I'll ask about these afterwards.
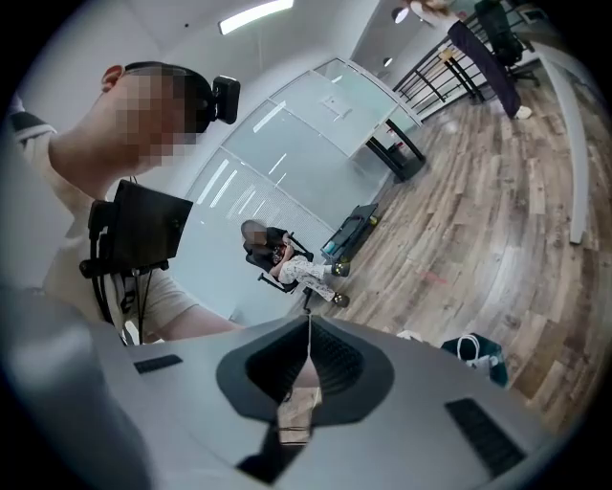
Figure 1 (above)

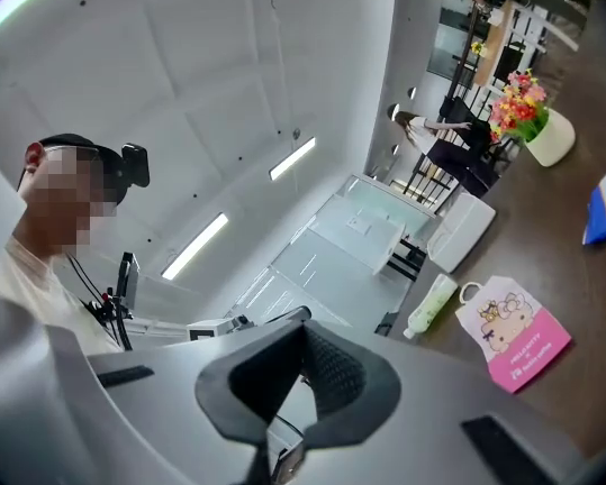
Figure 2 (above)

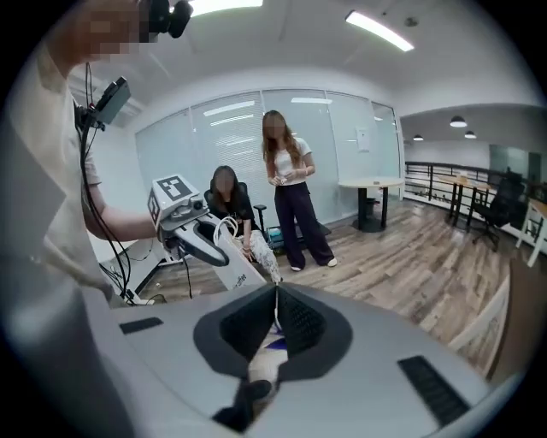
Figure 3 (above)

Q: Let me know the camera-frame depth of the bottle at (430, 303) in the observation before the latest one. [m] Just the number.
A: 0.44
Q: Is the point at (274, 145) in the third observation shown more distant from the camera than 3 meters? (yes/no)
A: no
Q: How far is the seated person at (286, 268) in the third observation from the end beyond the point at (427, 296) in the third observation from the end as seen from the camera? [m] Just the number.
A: 0.72
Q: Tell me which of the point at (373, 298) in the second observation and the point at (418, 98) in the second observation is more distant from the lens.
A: point at (418, 98) in the second observation
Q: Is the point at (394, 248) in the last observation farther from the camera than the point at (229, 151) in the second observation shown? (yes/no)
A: no
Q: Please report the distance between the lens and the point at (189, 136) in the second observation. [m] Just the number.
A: 2.04
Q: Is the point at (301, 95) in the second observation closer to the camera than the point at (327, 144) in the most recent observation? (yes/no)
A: no
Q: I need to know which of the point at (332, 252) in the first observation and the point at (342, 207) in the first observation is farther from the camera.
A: point at (342, 207) in the first observation
